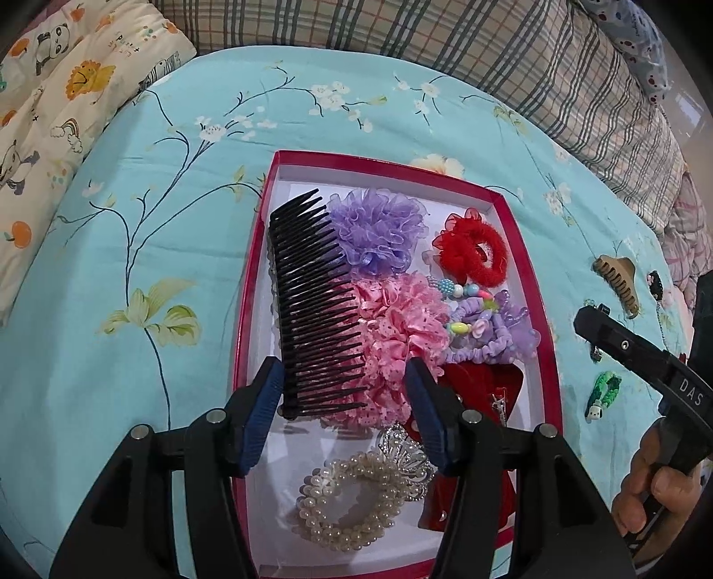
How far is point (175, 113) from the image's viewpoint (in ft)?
0.640

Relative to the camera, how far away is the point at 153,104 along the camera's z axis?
192 mm

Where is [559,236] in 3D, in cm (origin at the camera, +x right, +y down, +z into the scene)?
(28.0, -7.3, 27.1)

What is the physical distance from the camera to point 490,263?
183mm

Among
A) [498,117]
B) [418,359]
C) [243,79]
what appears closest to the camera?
[418,359]

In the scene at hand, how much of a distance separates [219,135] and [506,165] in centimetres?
31.6

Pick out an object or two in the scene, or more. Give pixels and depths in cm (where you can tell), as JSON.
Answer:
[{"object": "lilac hair tie", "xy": [500, 333]}, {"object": "small tiara", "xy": [405, 449], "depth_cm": 13.5}, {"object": "green braided clip", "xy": [604, 392]}, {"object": "pearl bracelet", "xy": [348, 503]}, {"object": "black comb", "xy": [312, 302], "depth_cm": 14.3}, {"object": "bead bracelet", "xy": [464, 291]}]

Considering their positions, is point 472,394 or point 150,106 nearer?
point 472,394

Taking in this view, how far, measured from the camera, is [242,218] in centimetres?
18.3

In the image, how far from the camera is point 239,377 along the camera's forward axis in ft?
0.395

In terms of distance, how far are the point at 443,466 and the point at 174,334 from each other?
5.97 inches

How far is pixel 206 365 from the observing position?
13.9cm

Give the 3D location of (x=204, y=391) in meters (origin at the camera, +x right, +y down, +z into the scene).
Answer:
(-0.077, 0.055, 0.132)

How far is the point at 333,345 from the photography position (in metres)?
0.130

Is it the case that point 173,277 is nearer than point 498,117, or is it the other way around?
point 173,277

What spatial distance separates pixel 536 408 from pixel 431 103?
335 mm

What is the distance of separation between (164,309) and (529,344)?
0.234 meters

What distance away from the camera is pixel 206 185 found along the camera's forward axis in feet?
0.609
